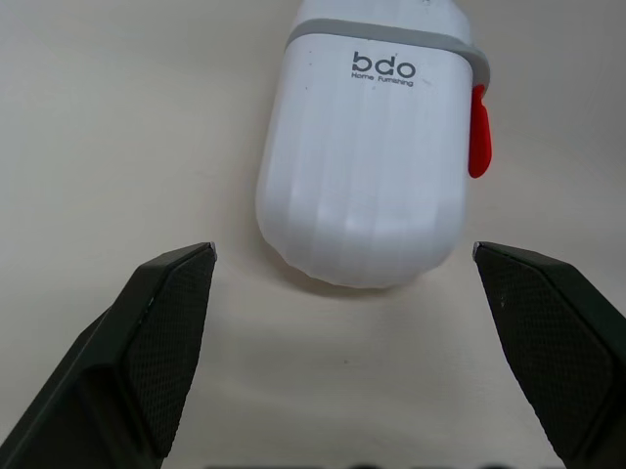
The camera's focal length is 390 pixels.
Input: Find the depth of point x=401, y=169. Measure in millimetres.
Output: Around 107 millimetres.
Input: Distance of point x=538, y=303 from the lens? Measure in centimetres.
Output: Estimated at 7.4 centimetres.
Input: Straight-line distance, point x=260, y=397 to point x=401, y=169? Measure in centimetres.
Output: That's roughly 7.3 centimetres.
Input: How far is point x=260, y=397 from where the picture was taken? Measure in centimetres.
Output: It's roughly 10.4 centimetres from the lens.
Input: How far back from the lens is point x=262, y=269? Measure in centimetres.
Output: Looks like 12.2 centimetres.
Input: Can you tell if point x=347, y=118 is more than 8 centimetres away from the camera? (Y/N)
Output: Y
